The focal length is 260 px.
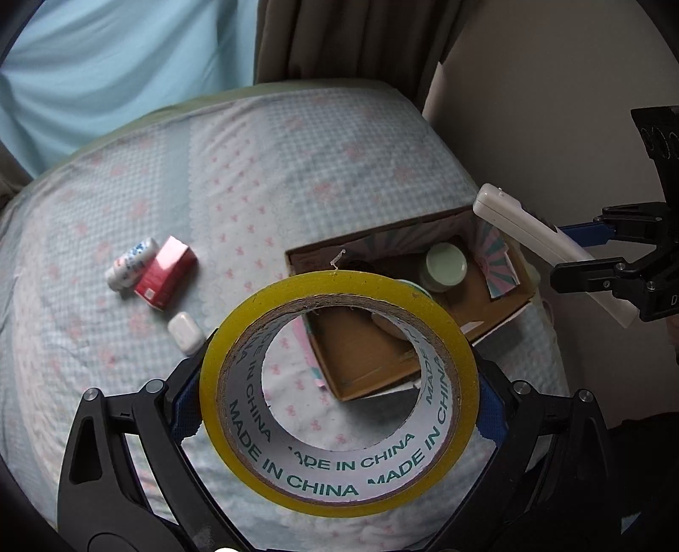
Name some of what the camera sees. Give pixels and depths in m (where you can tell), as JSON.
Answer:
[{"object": "white earbud case", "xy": [184, 331], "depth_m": 0.308}, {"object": "wall", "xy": [551, 106]}, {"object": "yellow tape roll", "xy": [449, 322], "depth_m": 0.077}, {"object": "white bottle", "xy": [129, 261], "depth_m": 0.303}, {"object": "red box", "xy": [166, 271], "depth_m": 0.315}, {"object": "pale green lidded jar", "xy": [446, 263], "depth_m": 0.374}]

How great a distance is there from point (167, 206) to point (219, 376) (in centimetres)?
44.3

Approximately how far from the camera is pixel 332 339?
1.137 ft

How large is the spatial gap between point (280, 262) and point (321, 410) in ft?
0.731

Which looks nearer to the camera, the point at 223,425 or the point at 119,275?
the point at 223,425

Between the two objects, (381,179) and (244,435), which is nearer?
(244,435)

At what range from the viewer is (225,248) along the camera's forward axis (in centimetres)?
38.3

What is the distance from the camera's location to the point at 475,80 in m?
0.554

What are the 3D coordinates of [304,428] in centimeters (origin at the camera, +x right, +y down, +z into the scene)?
(-4.7, 22.4, 29.3)

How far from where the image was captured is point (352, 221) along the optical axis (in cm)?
43.2

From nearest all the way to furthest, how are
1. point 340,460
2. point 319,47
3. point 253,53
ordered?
1. point 340,460
2. point 319,47
3. point 253,53

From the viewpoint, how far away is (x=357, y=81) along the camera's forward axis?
2.137ft

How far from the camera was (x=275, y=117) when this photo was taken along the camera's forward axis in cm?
52.1

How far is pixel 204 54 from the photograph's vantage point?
0.575m

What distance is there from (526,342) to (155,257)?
637mm

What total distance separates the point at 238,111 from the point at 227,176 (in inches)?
8.03

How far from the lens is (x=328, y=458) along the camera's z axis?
0.313 feet

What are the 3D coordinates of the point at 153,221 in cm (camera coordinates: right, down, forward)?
(-33.4, -6.8, 37.9)
